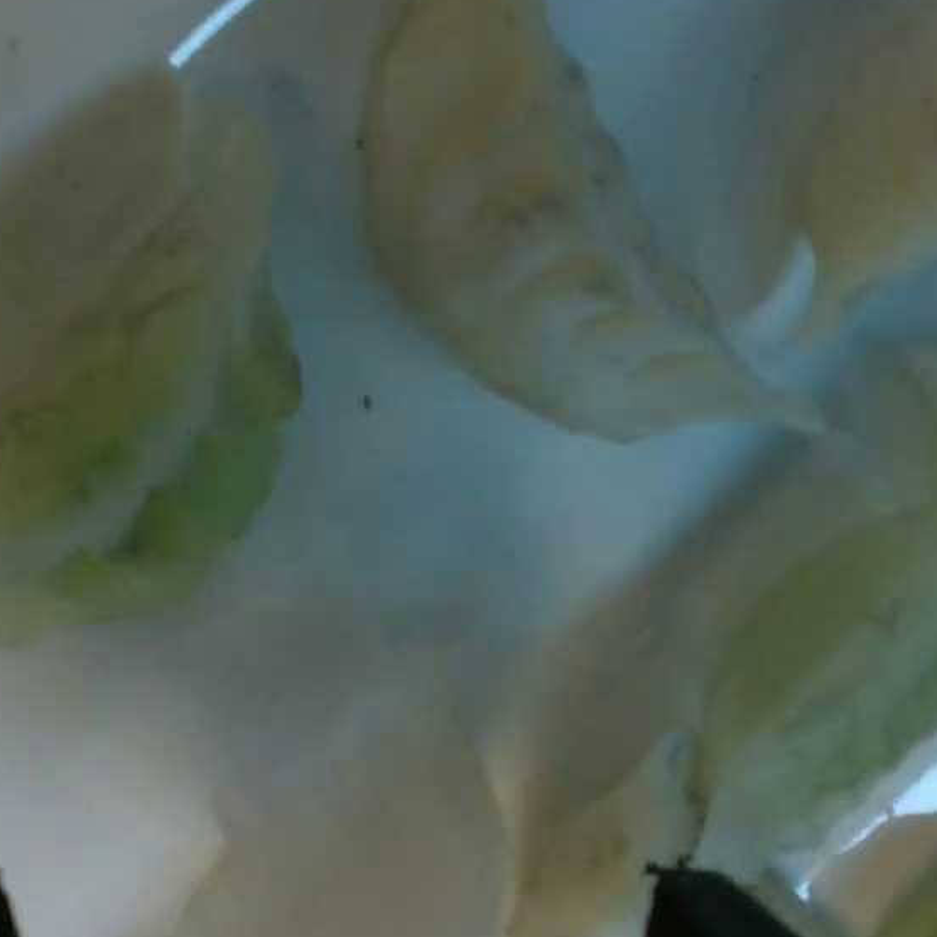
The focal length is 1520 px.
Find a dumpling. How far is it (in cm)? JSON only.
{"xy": [520, 257], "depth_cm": 12.6}
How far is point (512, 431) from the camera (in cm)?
13.9
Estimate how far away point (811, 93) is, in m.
0.142
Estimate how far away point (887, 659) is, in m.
0.136
